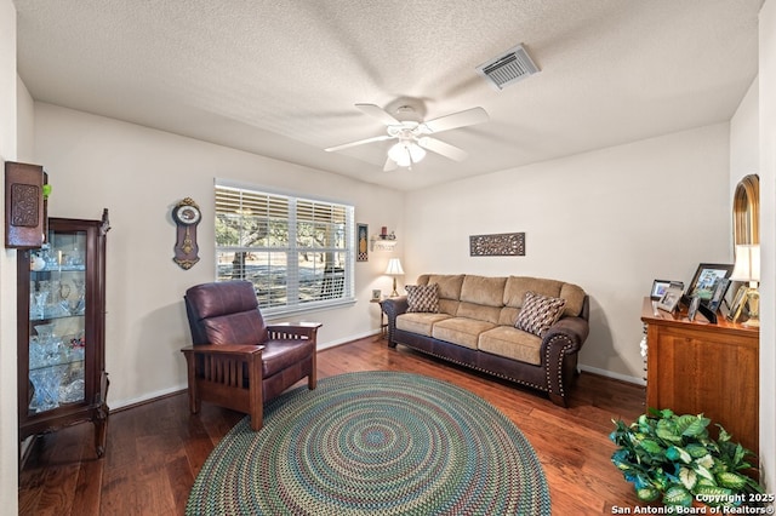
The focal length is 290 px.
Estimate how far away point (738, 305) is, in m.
1.72
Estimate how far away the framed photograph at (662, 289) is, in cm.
260.0
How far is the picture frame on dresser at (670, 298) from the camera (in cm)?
196.6
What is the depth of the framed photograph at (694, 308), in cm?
173.9
